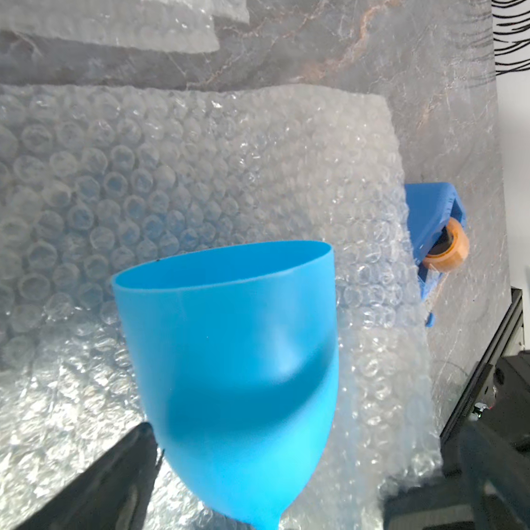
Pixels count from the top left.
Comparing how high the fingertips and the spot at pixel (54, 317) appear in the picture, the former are lower.
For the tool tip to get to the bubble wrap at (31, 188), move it 4 in left, 2 in up and 2 in forward.
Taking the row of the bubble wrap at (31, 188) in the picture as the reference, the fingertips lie below it.
